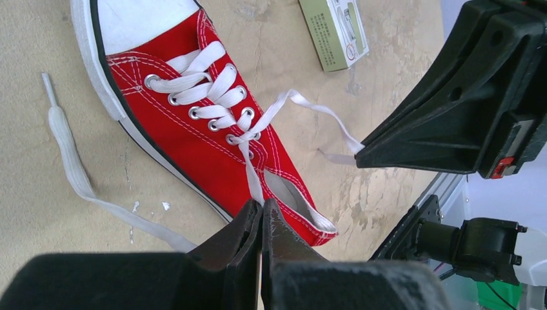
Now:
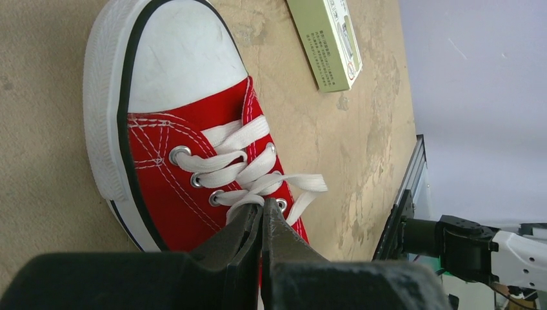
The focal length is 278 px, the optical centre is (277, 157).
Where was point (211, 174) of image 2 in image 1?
[182, 93]
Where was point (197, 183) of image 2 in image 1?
[174, 102]
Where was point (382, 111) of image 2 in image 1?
hidden
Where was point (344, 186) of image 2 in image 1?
[346, 166]
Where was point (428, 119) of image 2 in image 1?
hidden
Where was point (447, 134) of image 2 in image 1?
hidden
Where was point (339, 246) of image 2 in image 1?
[334, 220]
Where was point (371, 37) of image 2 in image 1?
[398, 34]
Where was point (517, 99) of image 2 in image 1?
out of view
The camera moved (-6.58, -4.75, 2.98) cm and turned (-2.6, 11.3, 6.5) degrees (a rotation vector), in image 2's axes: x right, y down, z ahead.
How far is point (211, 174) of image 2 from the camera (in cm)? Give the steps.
Same point in image 1: (182, 93)
Lens distortion: small
With the camera's turn undone = (182, 93) rotated by (2.6, -11.3, -6.5) degrees = (105, 88)
Parallax in x = 105 - 211 = -106 px
Pixels from centre = 105 - 277 = -172 px
Depth = (focal length · move right - pixels from centre · move ahead) / parallax = (278 · (-6.58) - (-172) · 2.98) / (-106) = (-1829.24 - (-512.56)) / (-106) = -1316.68 / (-106) = 12.4 cm
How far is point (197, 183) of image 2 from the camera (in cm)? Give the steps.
Same point in image 1: (174, 102)
Lens distortion: small
With the camera's turn undone = (174, 102) rotated by (2.6, -11.3, -6.5) degrees = (97, 99)
Parallax in x = 97 - 197 = -100 px
Pixels from centre = 97 - 277 = -180 px
Depth = (focal length · move right - pixels from centre · move ahead) / parallax = (278 · (-6.58) - (-180) · 2.98) / (-100) = (-1829.24 - (-536.4)) / (-100) = -1292.84 / (-100) = 12.9 cm
